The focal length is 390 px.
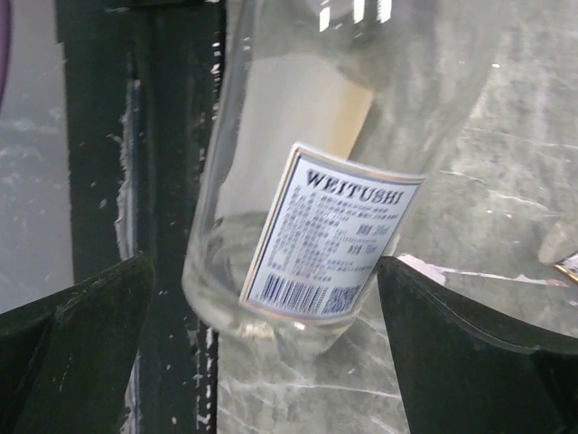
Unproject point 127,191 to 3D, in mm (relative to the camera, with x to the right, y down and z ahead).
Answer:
(-110, -18, 263)

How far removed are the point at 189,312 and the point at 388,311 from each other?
17.0 centimetres

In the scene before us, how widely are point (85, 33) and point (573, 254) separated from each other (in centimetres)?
29.6

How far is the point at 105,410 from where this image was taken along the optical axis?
0.109 metres

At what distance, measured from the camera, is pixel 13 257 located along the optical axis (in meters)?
0.308

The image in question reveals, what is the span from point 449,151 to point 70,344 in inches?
7.29

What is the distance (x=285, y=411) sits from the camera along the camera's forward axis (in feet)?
0.834

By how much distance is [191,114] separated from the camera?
243 millimetres

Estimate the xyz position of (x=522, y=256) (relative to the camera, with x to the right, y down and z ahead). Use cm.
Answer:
(11.7, 2.0, 19.8)

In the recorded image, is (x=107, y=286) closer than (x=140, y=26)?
Yes

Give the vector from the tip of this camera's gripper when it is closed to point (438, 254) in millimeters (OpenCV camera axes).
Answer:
(89, 2, 62)

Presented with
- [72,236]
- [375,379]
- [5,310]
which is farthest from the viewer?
[5,310]

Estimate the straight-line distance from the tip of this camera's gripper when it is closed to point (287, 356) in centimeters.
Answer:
12.2

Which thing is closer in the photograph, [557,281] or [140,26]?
[557,281]

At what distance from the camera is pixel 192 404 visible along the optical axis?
0.276 meters

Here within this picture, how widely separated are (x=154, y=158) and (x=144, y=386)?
0.168 metres

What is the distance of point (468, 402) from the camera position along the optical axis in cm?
7.7

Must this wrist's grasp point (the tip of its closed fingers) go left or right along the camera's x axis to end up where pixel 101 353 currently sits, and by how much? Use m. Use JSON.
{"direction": "left", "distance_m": 0.042}

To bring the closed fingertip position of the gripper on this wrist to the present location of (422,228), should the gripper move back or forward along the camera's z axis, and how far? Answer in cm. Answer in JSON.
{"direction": "forward", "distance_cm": 6.2}

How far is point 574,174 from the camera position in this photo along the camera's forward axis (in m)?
0.187

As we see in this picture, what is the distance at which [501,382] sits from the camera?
65 mm

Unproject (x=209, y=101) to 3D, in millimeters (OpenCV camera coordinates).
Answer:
(-49, -71, 238)

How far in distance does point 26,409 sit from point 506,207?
0.206m

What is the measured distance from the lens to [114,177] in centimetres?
26.4

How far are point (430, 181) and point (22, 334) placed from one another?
18.8 cm

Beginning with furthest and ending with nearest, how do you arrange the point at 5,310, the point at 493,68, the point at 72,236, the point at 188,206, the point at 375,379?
the point at 5,310 > the point at 72,236 > the point at 188,206 > the point at 375,379 > the point at 493,68

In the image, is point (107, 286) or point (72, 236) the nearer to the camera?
point (107, 286)
